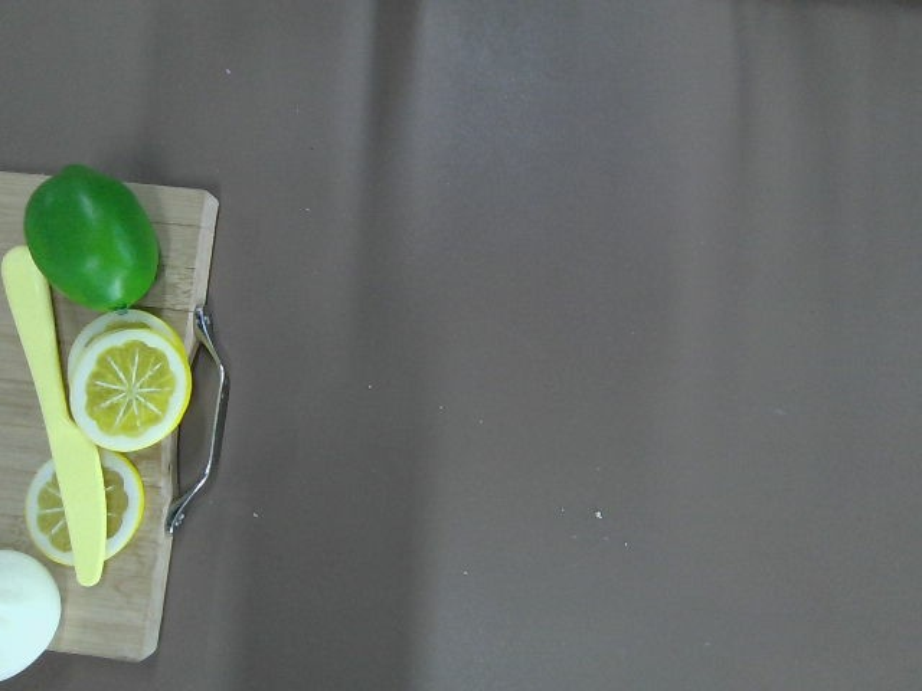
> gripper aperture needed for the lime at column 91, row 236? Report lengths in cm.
approx. 5.4 cm
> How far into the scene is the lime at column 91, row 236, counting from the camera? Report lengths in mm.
approx. 301 mm
